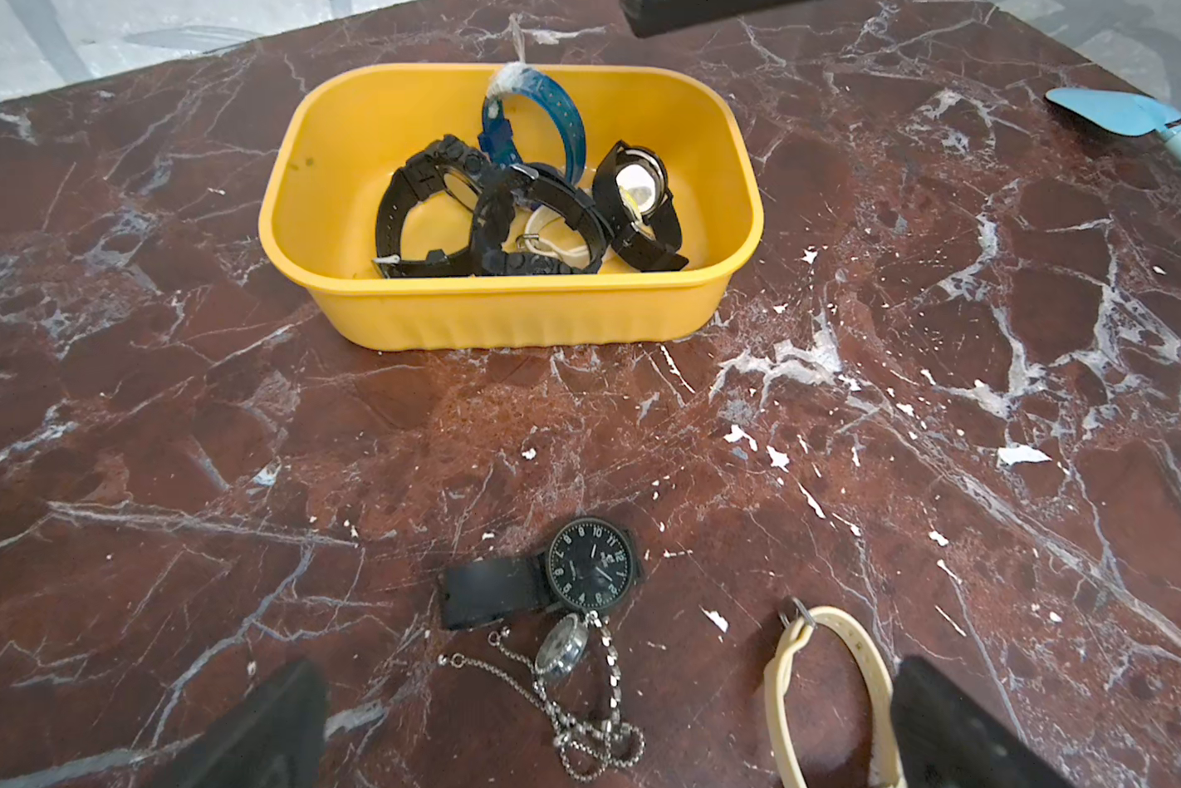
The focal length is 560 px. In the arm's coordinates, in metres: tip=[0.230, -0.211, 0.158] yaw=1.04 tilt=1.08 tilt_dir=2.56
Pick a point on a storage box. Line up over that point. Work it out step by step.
Storage box: pixel (511, 313)
Spot straight below the gripper: (583, 746)
Offset right in the image ≈ -0.041 m
Offset up in the image ≈ 0.165 m
Image right, in the arm's axes = (cos(yaw), sin(yaw)) = (cos(1.04), sin(1.04)) = (0.506, 0.862)
Image up, in the arm's axes = (-sin(yaw), cos(yaw)) = (-0.862, 0.506)
Move = offset right × image right + offset up × image up = -0.041 × (0.506, 0.862) + 0.165 × (-0.862, 0.506) = (-0.163, 0.048) m
Goal = tip + move = (0.230, -0.211) + (-0.163, 0.048) = (0.067, -0.163) m
Distance to move = √((-0.163)² + 0.048²) = 0.170 m
Already lined up (within 0.02 m)? 0.170 ≥ 0.02, so no
